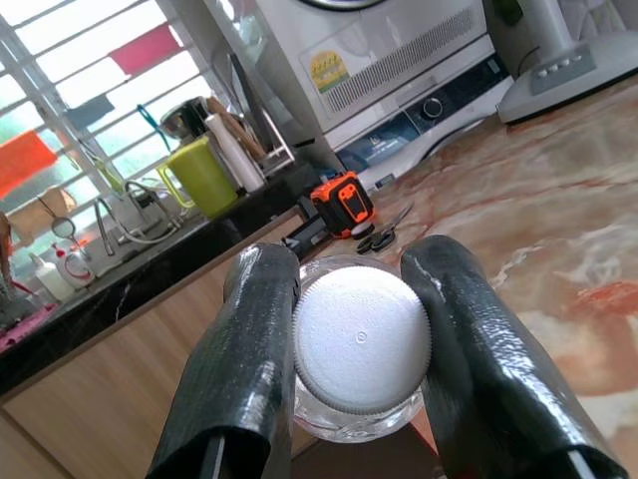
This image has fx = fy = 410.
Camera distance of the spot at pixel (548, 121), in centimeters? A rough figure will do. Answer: 66 centimeters.
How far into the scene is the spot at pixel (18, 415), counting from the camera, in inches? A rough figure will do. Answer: 39 inches.
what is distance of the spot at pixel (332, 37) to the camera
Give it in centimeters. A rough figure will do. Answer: 95 centimeters.
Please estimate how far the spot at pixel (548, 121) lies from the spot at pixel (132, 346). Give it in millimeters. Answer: 1075 millimeters.
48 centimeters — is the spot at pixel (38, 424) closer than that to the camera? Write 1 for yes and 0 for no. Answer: 0
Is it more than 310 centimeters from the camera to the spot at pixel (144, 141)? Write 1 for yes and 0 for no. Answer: 0
